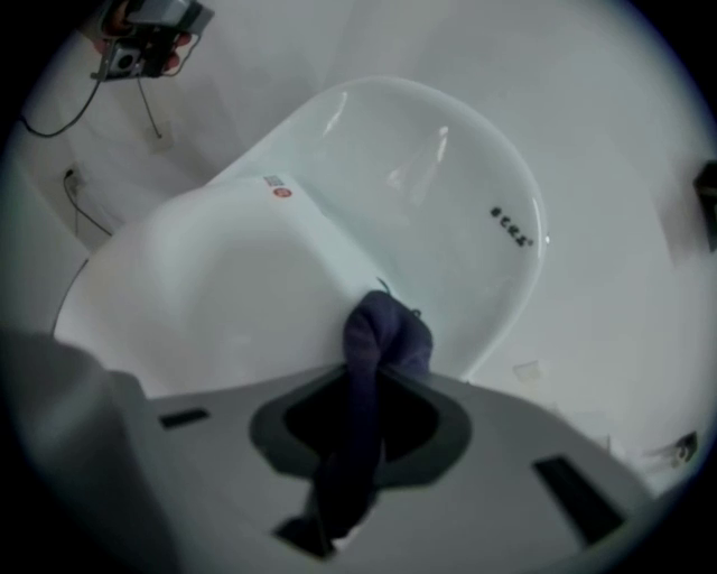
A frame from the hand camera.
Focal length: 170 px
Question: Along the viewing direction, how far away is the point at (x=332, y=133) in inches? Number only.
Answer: 7.0

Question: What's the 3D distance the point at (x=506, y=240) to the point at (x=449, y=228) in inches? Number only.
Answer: 2.3

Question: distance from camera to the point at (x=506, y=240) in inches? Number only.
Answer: 5.0

